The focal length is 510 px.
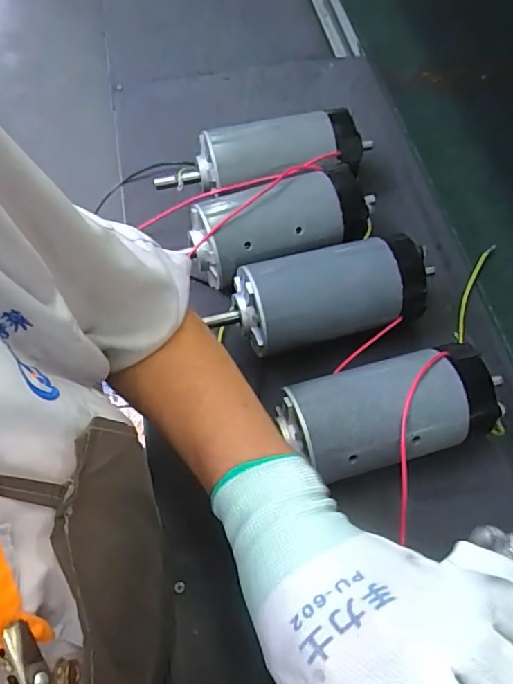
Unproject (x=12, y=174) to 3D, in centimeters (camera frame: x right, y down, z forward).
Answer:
(-10.4, -7.1, 22.4)

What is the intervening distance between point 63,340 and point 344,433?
201 mm

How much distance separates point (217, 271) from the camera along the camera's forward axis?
484 millimetres

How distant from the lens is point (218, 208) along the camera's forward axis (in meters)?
0.49

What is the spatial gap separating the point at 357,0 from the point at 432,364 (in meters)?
0.93

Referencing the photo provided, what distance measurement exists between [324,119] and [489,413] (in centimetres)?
33.0

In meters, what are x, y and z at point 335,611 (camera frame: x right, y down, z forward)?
(0.031, 0.105, 0.189)

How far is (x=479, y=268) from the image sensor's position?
0.53m

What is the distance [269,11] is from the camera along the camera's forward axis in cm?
78.5

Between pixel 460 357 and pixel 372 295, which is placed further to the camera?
pixel 372 295

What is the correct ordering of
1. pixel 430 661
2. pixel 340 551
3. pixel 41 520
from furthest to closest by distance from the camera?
pixel 340 551
pixel 41 520
pixel 430 661

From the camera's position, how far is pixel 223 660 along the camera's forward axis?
34.0cm

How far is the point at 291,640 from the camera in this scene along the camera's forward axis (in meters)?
0.19

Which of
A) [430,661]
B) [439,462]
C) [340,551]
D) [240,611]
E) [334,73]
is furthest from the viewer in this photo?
[334,73]

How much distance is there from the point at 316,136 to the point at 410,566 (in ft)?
1.44

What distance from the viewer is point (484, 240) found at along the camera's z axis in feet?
1.80

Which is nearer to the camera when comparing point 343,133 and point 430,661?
point 430,661

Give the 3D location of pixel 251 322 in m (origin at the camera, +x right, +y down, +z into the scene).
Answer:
(-0.004, -0.015, 0.439)

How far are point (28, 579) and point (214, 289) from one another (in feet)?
1.24

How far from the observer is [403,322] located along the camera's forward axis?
0.46 m

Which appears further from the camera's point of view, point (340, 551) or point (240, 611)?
point (240, 611)

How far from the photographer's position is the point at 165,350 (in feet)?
1.04

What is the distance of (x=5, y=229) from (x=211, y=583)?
0.29 m
